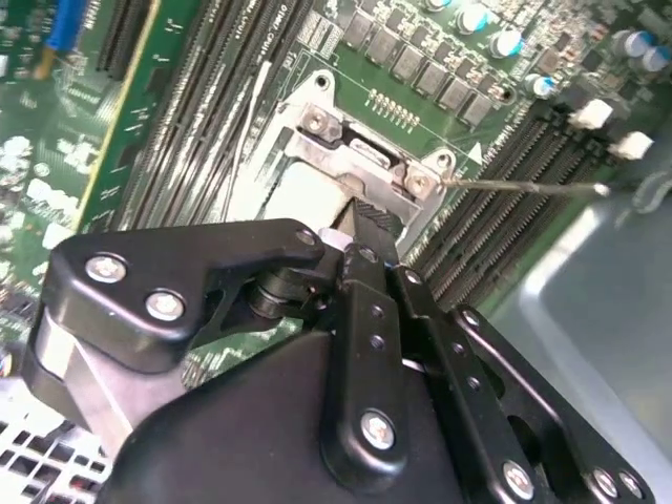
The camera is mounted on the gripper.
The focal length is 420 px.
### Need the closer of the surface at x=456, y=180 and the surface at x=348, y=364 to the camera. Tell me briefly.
The closer one is the surface at x=348, y=364.

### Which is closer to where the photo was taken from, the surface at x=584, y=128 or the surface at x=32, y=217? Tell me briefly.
The surface at x=584, y=128, I think.

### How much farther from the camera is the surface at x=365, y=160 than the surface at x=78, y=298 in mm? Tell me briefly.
Looks like 96 mm.

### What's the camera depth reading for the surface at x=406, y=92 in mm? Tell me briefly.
It's about 157 mm away.

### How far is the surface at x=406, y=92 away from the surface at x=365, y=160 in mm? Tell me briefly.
They're about 29 mm apart.

